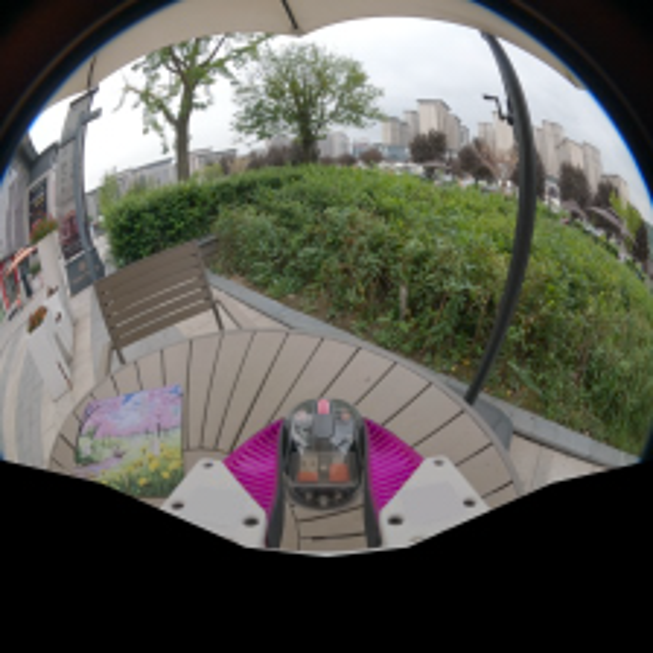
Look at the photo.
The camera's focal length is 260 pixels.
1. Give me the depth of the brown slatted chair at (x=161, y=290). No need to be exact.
84 centimetres.
